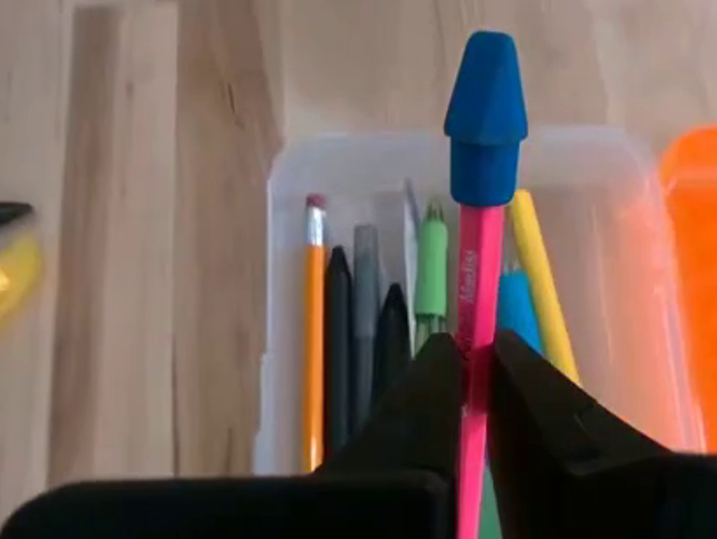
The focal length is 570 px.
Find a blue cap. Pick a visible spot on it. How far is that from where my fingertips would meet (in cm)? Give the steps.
Where the fingertips would meet: at (468, 351), depth ≈ 10.9 cm
Blue cap: at (485, 118), depth ≈ 8.9 cm
Ahead = object depth − fingertip depth = 8.9 − 10.9 = -2.0 cm
Right of the fingertips ≈ 0.1 cm
Down from the fingertips ≈ -4.0 cm
Distance = √(ahead² + right² + down²) = √((-2.0)² + 0.1² + (-4.0)²) = 4.5 cm
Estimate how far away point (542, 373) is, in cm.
8.3
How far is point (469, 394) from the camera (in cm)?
9.1
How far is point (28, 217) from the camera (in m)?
0.22
